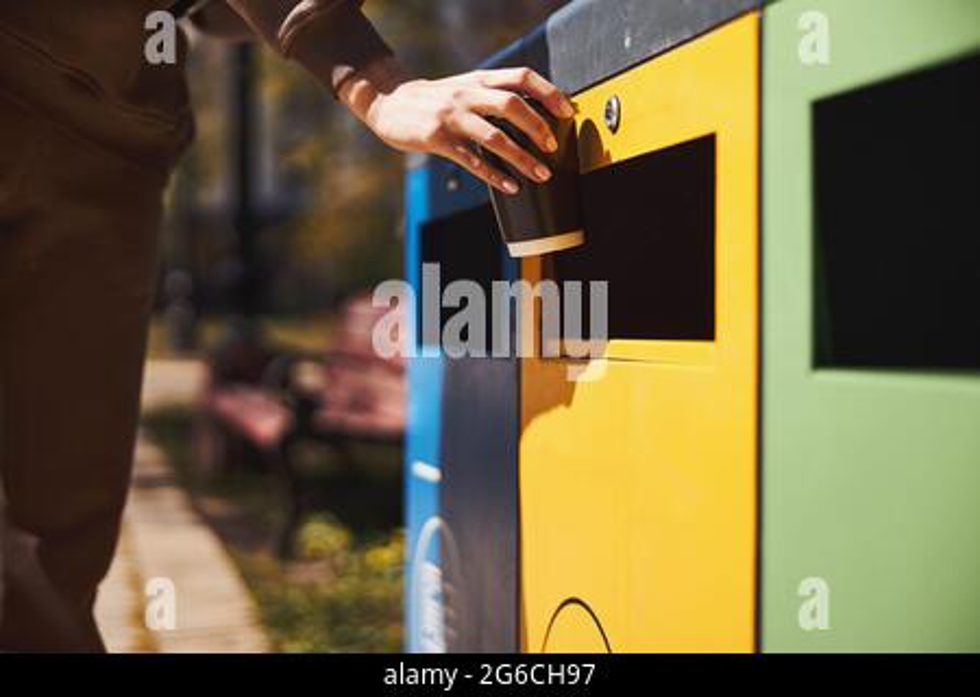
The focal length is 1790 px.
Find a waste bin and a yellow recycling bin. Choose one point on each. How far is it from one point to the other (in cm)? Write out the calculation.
Waste bin: pixel (458, 430), depth ≈ 172.5 cm
Yellow recycling bin: pixel (660, 371), depth ≈ 139.8 cm
Gap in the image plane ≈ 17.5 cm
Depth gap = 172.5 - 139.8 = 32.7 cm
Total distance = √(gap in the image plane² + depth gap²) = √(17.5² + 32.7²) = 37.1 cm
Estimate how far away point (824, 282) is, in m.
1.285
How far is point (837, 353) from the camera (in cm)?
130.0
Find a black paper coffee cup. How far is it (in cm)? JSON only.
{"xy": [536, 199], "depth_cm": 144.8}
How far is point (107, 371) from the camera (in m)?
1.696
